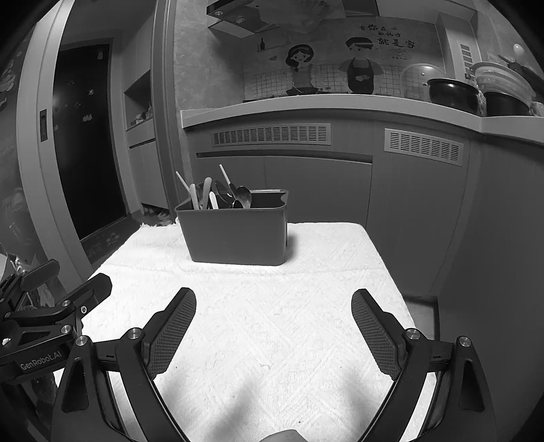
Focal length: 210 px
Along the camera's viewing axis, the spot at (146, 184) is 181.0 cm out.
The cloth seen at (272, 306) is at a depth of 27.3 cm.
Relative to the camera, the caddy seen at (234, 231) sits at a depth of 32.8 cm.
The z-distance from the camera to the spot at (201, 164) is 106.6 cm.
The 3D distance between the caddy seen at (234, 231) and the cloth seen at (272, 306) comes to 13.0 cm.
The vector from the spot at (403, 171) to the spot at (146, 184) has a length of 212.1 cm.
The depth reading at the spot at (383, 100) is 50.0 cm.
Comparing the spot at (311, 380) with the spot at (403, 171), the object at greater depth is the spot at (403, 171).
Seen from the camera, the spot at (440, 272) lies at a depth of 65.1 cm.
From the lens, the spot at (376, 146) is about 61.1 cm away.
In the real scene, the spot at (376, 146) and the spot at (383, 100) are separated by 17.0 cm, point to point.
